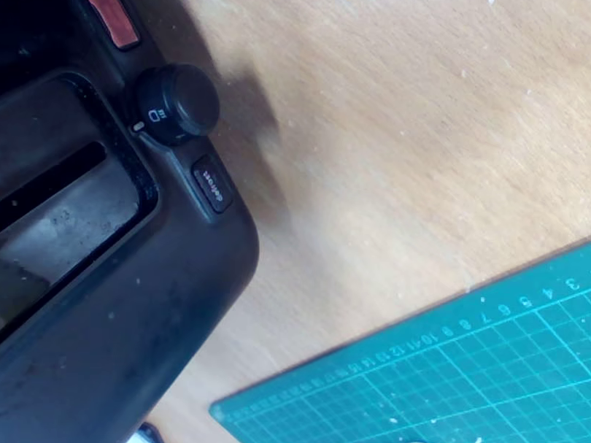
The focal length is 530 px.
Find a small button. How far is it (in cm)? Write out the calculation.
Position in the image: (209, 172)
Edges: (199, 160), (228, 206)
Span in the image = sqrt((228 - 199)^2 + (206 - 160)^2) = 54 px
Physical span: about 3.1 cm
Depth = focal length * physical span / span in the image = 530 * 3.1 / 54 = 30.4 cm
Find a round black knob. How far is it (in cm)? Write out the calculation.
Position in the image: (176, 90)
Edges: (140, 113), (216, 93)
Span in the image = sqrt((216 - 140)^2 + (113 - 93)^2) = 79 px
Physical span: about 4.0 cm
Depth = focal length * physical span / span in the image = 530 * 4.0 / 79 = 26.8 cm
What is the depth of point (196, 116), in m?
0.268
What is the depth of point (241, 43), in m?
0.309
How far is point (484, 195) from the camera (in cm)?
30.2
